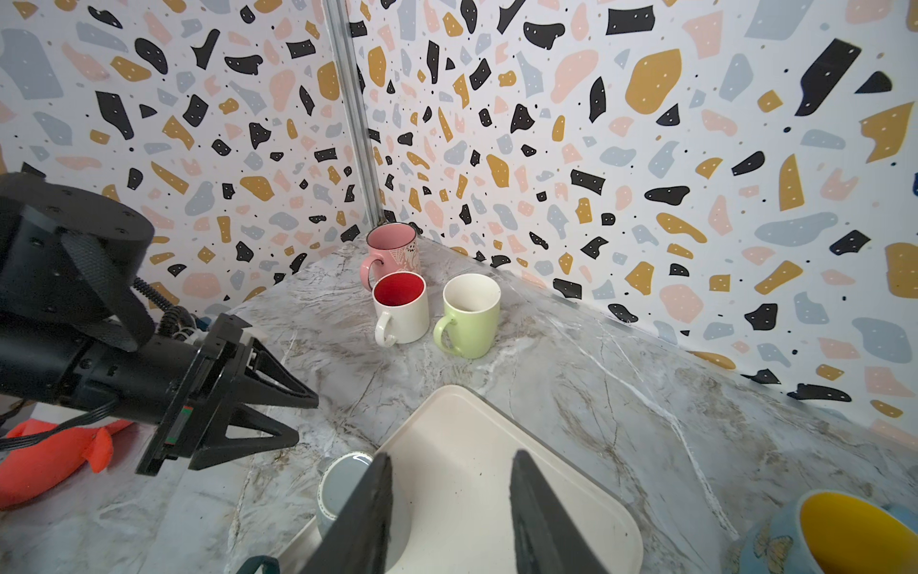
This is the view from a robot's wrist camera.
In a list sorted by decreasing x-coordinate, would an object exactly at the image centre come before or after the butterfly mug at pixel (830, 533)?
After
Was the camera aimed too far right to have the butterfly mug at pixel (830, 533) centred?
No
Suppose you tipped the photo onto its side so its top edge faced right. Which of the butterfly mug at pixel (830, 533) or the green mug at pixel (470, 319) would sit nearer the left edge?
The butterfly mug
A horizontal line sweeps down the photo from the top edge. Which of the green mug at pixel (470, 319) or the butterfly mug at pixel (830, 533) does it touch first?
The green mug
